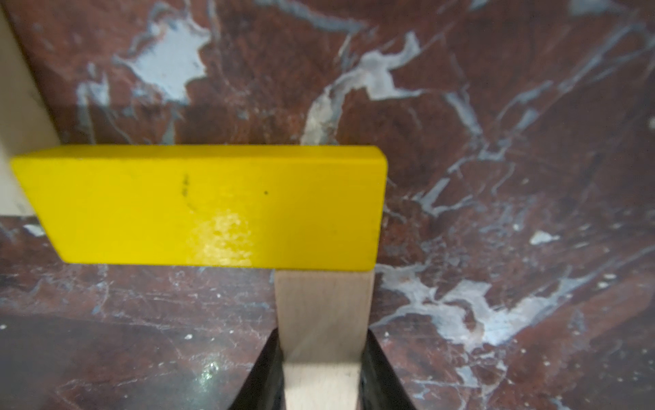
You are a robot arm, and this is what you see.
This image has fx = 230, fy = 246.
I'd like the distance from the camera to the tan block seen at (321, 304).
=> The camera is 2.7 inches from the tan block seen at (321, 304).
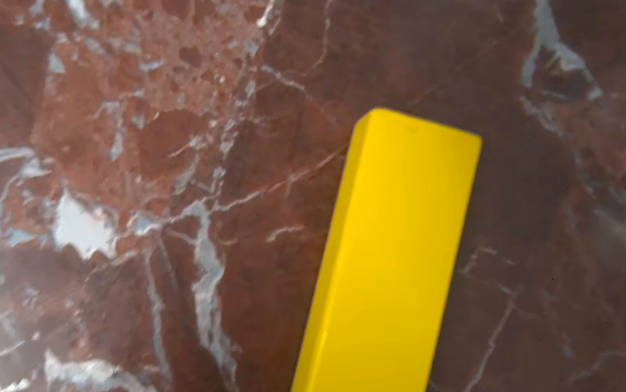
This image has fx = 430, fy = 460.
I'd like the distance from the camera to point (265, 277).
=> The camera is 5.0 inches from point (265, 277).
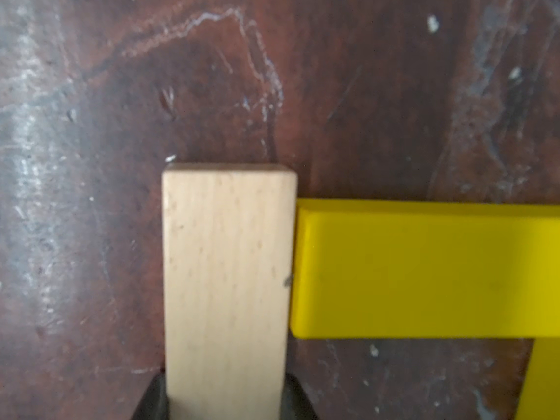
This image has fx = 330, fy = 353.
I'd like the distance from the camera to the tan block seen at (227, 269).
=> The camera is 2.9 inches from the tan block seen at (227, 269).
